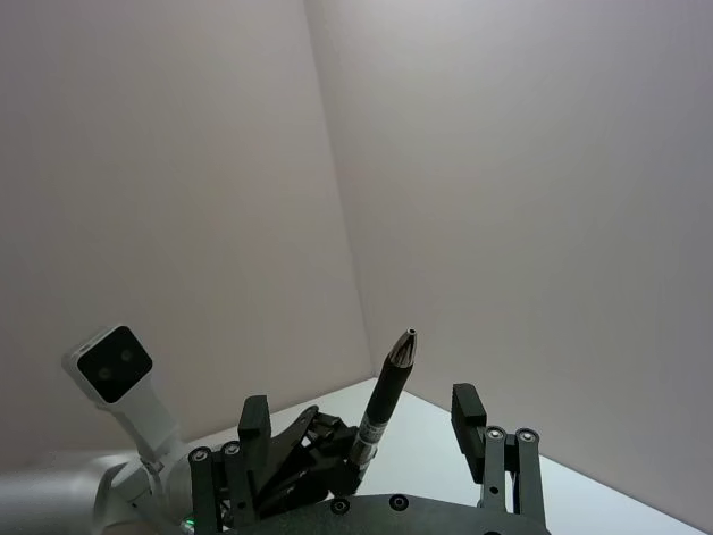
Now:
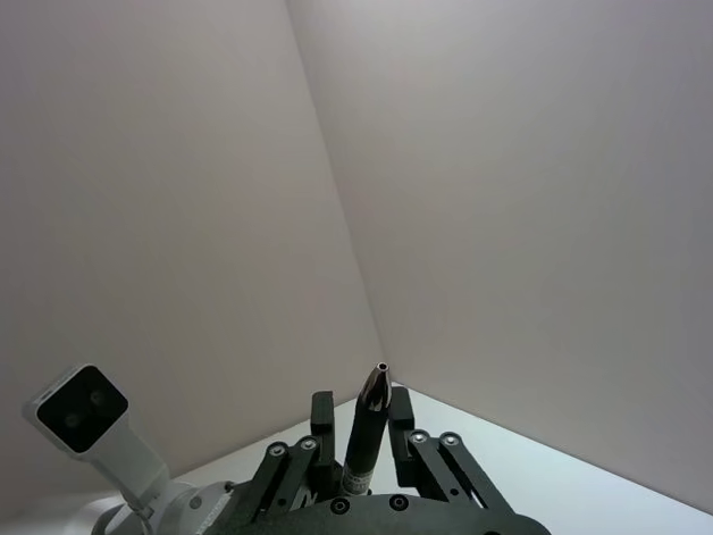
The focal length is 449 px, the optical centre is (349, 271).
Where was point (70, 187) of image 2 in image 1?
[84, 162]
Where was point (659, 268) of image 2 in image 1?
[637, 286]
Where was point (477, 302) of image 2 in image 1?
[467, 306]
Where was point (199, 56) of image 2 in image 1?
[220, 47]
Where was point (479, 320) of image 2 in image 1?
[468, 324]
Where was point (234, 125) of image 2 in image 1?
[248, 117]
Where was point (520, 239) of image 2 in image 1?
[514, 249]
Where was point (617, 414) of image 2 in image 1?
[588, 418]
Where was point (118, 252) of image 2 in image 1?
[125, 229]
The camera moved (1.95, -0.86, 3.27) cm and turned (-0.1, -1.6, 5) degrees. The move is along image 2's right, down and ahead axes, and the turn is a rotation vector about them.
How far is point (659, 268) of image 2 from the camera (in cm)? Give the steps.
Same point in image 1: (637, 286)
Lens distortion: small
Without the rotation = (637, 286) rotated by (0.1, 1.6, -5) degrees = (655, 259)
Shift in y = 259 − 268 = -9 px, too small to triangulate
Depth by eye ≈ 40.5 cm
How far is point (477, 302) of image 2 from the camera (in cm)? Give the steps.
Same point in image 1: (467, 306)
Lens distortion: small
Without the rotation = (467, 306) rotated by (0.1, 1.6, -5) degrees = (483, 294)
Shift in y = 294 − 302 = -8 px, too small to triangulate
Depth by eye ≈ 65.5 cm
